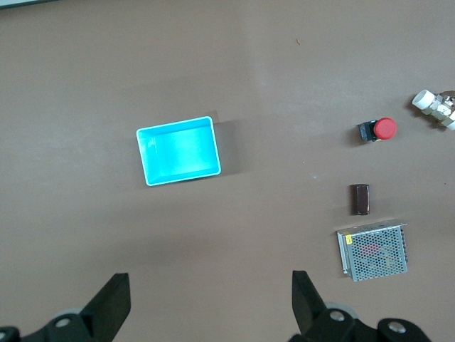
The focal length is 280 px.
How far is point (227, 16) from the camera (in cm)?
55.6
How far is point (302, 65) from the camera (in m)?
0.56
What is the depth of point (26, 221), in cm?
60.9
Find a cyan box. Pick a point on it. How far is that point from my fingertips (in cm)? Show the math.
Where the fingertips would meet: pixel (212, 278), depth ≈ 16.4 cm
Cyan box: pixel (178, 151), depth ≈ 58.4 cm
Forward = object depth − fingertip depth = 58.4 − 16.4 = 42.0 cm
Right of the fingertips ≈ -9.9 cm
Down from the fingertips ≈ -11.0 cm
Distance = √(forward² + right² + down²) = √(42.0² + (-9.9)² + (-11.0)²) = 44.5 cm
